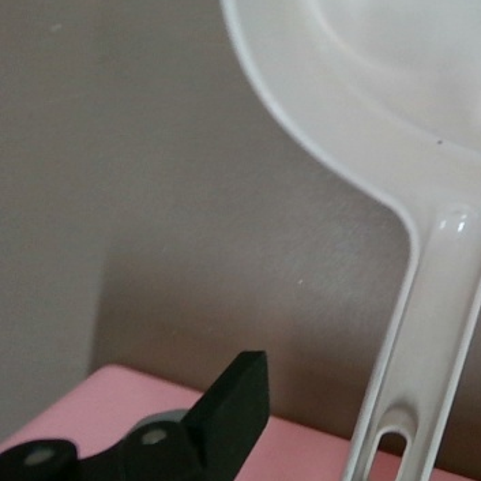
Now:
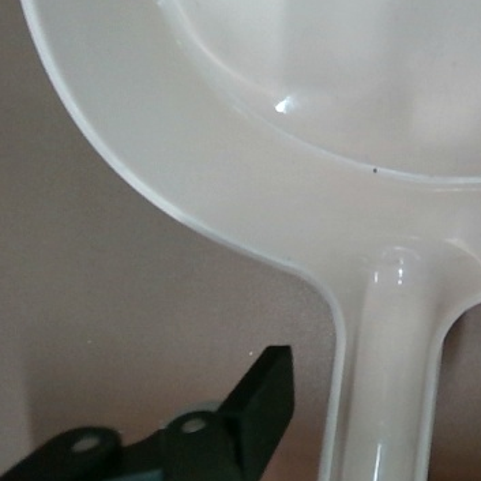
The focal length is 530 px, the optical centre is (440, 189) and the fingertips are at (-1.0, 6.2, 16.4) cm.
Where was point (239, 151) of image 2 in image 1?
[340, 107]
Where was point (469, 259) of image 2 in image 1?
out of view
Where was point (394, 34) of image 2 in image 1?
[476, 35]
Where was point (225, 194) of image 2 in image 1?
[333, 137]
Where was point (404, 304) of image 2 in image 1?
[461, 244]
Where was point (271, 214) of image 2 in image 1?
[365, 160]
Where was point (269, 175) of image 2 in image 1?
[361, 130]
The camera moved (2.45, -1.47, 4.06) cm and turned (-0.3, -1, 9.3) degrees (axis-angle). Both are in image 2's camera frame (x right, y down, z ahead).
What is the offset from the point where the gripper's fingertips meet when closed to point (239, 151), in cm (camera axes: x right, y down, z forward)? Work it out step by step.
Match in image 1: (340, 107)
Lens distortion: small
Corrected for the turn = (340, 107) rotated by (0.3, 1, -9.3) degrees = (337, 121)
Disparity in x = 337 - 239 = 98 px
Pixels from centre = 337 - 440 = -103 px
Depth = (focal length * move right - pixels from centre * move ahead) / disparity = (530 * 2.45 - (-103) * 4.06) / 98 = (1298.5 - (-418.18)) / 98 = 1716.68 / 98 = 17.5 cm
Right of the camera = (x - centre x) * depth / focal length = (239 - 440) * 17.5 / 530 = -6.6 cm
Down from the camera = (y - centre y) * depth / focal length = (151 - 189) * 17.5 / 530 = -1.3 cm
Offset = (right, down, depth) - fingertips = (-6.6, -1.3, 17.5) - (-1.0, 6.2, 16.4) = (-5.6, -7.5, 1.1) cm
Between the fingers? no
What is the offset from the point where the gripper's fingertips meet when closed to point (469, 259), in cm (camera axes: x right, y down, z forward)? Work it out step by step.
Match in image 1: out of view, so can't triangulate
Depth ~ 15.8 cm
Right of the camera = (x - centre x) * depth / focal length = (469 - 440) * 15.8 / 530 = 0.9 cm
Down from the camera = (y - centre y) * depth / focal length = (259 - 189) * 15.8 / 530 = 2.1 cm
Offset = (right, down, depth) - fingertips = (0.9, 2.1, 15.8) - (-1.0, 6.2, 16.4) = (1.9, -4.1, -0.6) cm
Between the fingers? no
